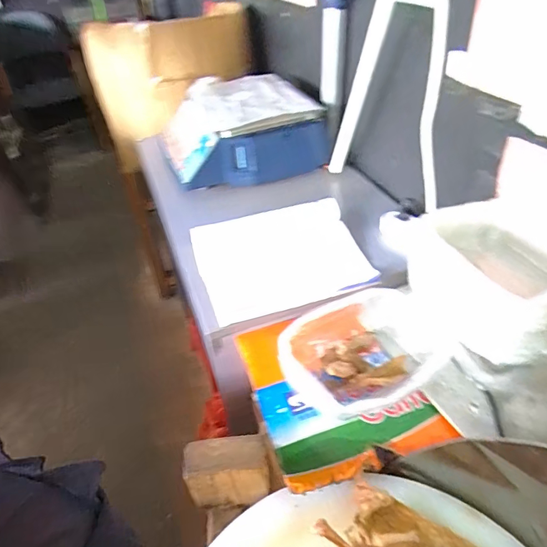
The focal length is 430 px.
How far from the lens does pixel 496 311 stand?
0.568 m

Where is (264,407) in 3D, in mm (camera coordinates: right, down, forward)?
(-14, 198, 635)

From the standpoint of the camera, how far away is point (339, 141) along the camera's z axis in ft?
3.459

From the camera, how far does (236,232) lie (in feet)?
2.928

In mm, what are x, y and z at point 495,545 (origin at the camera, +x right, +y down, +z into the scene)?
(263, 322, 509)

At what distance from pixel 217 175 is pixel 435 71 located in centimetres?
56.1

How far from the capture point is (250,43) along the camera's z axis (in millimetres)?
1519

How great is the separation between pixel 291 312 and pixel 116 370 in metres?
1.170

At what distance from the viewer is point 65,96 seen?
2.285 meters

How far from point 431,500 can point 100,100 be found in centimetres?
137.4

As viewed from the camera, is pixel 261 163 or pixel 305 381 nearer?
pixel 305 381

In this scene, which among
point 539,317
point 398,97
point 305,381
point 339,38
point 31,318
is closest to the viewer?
point 539,317

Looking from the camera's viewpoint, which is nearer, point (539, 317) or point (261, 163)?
point (539, 317)

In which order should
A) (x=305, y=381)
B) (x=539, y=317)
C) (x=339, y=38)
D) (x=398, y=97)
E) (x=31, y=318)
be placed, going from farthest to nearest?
(x=31, y=318) > (x=339, y=38) > (x=398, y=97) > (x=305, y=381) > (x=539, y=317)

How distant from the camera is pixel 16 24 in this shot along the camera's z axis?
2.074 m

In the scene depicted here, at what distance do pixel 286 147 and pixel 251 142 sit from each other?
0.304 ft

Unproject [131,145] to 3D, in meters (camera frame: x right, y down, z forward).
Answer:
(-0.438, -0.397, 1.328)

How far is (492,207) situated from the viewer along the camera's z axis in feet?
2.280

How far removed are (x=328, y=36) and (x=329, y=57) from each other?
8.3 cm

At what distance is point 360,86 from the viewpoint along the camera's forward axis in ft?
3.031

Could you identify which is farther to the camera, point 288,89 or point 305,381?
point 288,89

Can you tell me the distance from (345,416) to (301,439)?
8.0cm

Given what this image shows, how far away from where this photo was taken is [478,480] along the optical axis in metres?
0.518
